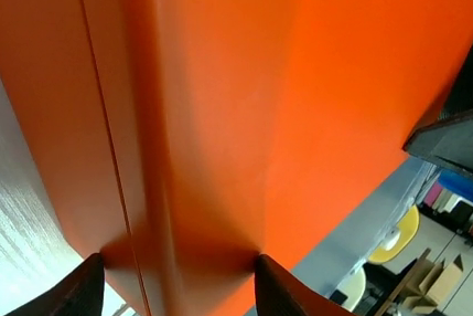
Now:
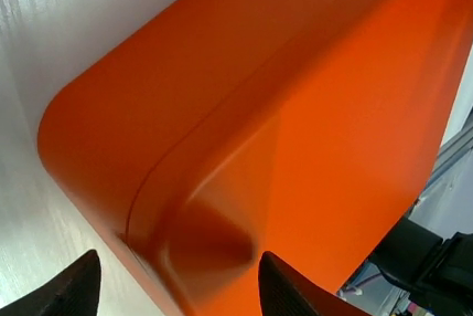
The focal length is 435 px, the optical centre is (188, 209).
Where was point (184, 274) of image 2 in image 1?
moved
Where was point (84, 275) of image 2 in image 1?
on the gripper
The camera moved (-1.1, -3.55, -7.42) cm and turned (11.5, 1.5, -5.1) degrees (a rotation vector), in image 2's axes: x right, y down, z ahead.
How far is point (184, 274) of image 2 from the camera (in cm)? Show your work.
Match in image 1: it moved, so can't triangulate
Estimated depth: about 12.1 cm
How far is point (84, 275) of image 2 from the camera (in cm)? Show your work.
Match in image 1: it moves with the camera, so can't triangulate
Estimated depth: about 12.1 cm
